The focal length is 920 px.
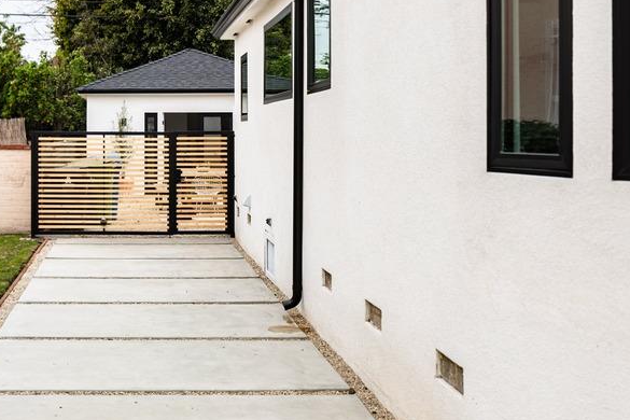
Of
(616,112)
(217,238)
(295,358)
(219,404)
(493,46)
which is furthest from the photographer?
(217,238)

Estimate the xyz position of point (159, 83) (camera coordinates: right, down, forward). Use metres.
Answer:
(-4.36, -3.56, 25.83)

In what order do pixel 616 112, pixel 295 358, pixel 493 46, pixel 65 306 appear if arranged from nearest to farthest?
pixel 616 112 → pixel 493 46 → pixel 295 358 → pixel 65 306

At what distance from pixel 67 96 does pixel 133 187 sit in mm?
16903

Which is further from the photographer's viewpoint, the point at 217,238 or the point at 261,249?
the point at 217,238

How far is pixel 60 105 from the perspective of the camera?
3138 centimetres

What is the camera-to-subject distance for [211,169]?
16.6 m

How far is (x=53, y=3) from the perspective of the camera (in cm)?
4155

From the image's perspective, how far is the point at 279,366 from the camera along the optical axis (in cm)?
706

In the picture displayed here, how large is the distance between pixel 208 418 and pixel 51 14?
127 ft

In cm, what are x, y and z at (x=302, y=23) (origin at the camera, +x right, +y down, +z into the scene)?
(-13, -188, 921)

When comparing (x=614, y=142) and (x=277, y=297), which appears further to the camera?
(x=277, y=297)

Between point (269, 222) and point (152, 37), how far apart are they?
84.2 feet

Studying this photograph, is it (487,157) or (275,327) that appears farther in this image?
(275,327)

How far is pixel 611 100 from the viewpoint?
304 centimetres

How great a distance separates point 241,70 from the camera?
52.0 feet

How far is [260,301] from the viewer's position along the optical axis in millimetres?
10002

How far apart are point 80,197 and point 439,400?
495 inches

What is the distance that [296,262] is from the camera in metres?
9.24

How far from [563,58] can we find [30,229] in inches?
568

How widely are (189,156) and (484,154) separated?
12802mm

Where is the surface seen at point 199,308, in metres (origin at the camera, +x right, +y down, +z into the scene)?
(-1.19, 1.01, 9.49)

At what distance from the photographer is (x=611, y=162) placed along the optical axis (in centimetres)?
304
